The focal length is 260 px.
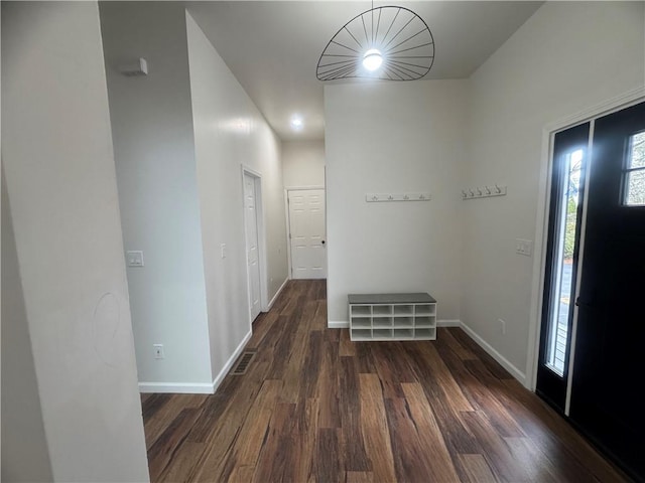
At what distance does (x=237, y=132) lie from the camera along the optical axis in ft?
9.57

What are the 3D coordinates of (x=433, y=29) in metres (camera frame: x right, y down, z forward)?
(0.95, -1.80, 2.22)

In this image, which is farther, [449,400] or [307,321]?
[307,321]

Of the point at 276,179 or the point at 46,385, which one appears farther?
the point at 276,179

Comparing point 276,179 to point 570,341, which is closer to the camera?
point 570,341

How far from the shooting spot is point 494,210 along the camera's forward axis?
2562mm

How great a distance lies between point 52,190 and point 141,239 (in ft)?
5.65

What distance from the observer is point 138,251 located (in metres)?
2.13

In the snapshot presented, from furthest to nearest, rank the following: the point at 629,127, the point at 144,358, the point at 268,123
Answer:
the point at 268,123
the point at 144,358
the point at 629,127

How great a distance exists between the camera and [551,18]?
187cm

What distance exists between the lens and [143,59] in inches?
76.1

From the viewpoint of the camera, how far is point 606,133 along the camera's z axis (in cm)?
156

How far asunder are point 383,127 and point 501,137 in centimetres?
122

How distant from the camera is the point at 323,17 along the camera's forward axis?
2.06 m

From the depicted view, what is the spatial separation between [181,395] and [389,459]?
67.0 inches

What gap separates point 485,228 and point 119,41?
3.56 metres

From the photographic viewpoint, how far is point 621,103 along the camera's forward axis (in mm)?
1454

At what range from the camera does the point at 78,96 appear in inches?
27.0

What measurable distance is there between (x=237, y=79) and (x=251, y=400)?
323 cm

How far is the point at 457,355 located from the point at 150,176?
10.7 feet

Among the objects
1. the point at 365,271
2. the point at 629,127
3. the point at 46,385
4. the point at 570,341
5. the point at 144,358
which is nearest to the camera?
the point at 46,385

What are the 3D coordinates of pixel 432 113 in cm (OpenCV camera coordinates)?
(130, -151, 307)

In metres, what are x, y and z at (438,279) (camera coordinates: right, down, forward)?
(1.46, 0.47, 3.27)
